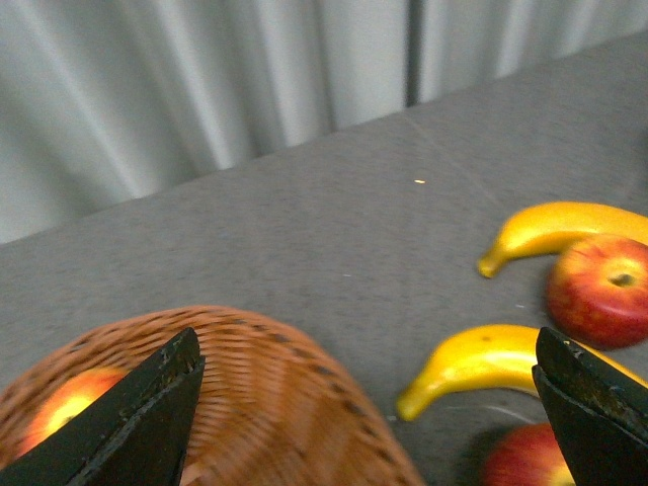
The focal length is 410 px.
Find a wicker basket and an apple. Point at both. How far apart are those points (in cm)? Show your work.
Wicker basket: pixel (285, 417), depth ~ 24.3 cm
Apple: pixel (597, 282), depth ~ 24.4 cm
Difference across the image ~ 20.7 cm
Depth difference = 24.4 - 24.3 = 0.1 cm
Straight-line distance = sqrt(difference across the image**2 + depth difference**2) = sqrt(20.7**2 + 0.1**2) = 20.7 cm
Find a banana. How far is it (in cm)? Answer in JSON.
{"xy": [545, 228], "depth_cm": 31.2}
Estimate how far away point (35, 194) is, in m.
0.412
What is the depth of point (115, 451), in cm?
6.4
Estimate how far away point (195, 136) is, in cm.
45.8
